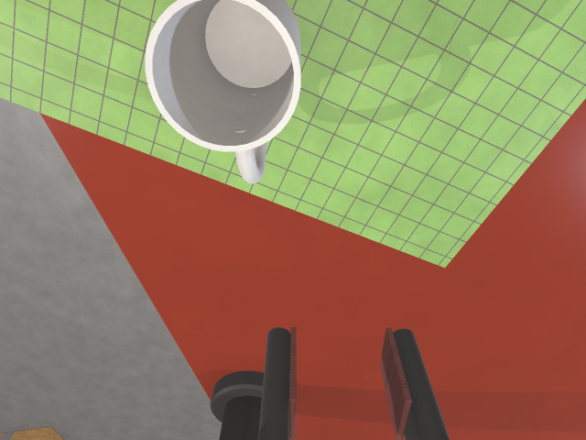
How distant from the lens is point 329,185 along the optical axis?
0.32 meters

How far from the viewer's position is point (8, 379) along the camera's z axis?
158.2 cm

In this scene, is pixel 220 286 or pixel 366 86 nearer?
pixel 366 86

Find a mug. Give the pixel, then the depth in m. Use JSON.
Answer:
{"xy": [226, 74], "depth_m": 0.270}

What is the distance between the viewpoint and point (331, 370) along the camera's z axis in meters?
0.45

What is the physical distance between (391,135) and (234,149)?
0.15 m

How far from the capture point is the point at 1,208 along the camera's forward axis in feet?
3.77

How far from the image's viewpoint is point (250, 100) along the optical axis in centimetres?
24.7

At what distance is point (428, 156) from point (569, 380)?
0.35 m

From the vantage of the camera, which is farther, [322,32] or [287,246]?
[287,246]

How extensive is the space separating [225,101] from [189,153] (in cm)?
8.3

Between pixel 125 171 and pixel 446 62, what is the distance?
0.834 feet

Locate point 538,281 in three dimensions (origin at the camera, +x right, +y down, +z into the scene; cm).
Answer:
(23.4, 5.9, 37.1)

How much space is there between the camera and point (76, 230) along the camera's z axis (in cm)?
118.7

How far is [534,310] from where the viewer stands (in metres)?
0.39

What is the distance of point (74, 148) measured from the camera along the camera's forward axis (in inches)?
12.00

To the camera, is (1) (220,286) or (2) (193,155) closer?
(2) (193,155)

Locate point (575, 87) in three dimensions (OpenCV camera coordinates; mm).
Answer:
(199, -93, 275)
